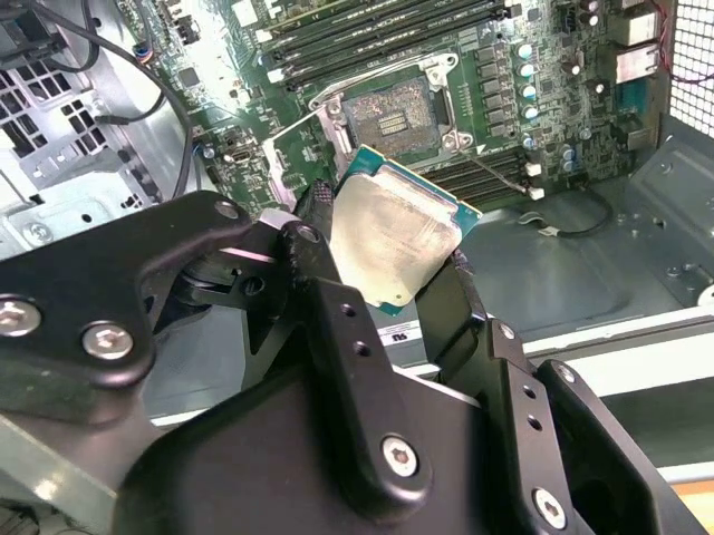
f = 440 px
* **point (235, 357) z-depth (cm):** 30.4
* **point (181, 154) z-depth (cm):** 34.0
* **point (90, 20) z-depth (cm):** 26.9
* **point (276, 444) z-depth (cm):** 6.2
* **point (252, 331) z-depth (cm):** 10.7
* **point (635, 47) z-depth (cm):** 25.6
